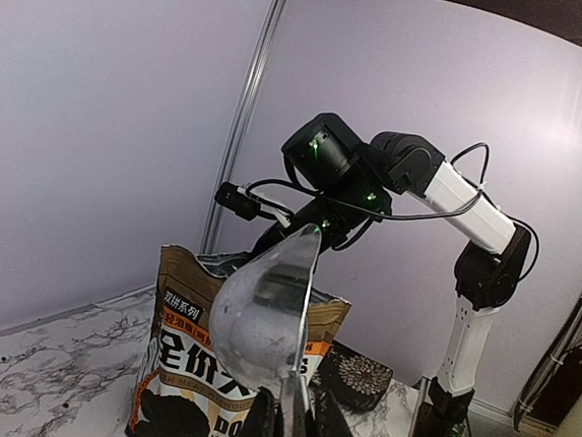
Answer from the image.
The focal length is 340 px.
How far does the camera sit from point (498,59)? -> Depth: 0.654 metres.
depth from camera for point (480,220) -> That's 0.407 metres.
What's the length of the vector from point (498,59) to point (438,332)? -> Approximately 0.685 metres.
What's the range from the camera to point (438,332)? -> Depth: 0.771 metres.
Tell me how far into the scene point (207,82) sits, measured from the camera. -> 0.811 metres.
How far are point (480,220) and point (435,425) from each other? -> I get 0.424 metres.
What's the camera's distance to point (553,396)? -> Looks like 0.613 metres.
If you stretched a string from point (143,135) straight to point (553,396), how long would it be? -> ~1.183 metres
